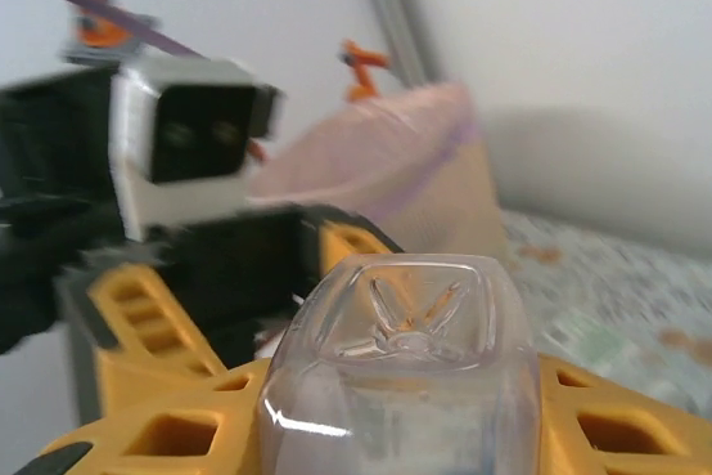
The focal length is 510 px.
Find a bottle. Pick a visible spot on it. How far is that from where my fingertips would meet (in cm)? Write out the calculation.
Where the fingertips would meet: at (400, 385), depth ≈ 9.4 cm
Bottle: at (400, 402), depth ≈ 7.4 cm
Ahead = object depth - fingertip depth = 7.4 - 9.4 = -2.0 cm
Right of the fingertips ≈ 0.0 cm
Down from the fingertips ≈ -0.5 cm
Distance = √(ahead² + right² + down²) = √((-2.0)² + 0.0² + (-0.5)²) = 2.1 cm
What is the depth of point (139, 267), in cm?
16.5
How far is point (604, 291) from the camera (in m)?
0.65
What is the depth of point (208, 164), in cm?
19.6
